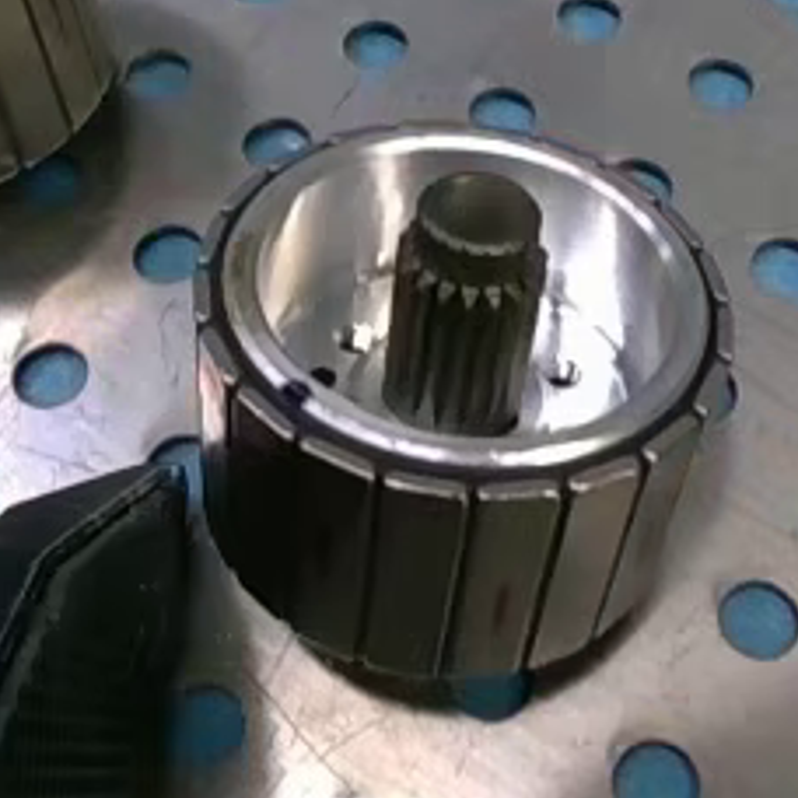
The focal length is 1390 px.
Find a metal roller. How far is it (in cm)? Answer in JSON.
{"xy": [460, 334], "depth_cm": 8.7}
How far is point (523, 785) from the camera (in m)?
0.097
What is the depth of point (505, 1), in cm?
13.7
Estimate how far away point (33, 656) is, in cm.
7.2
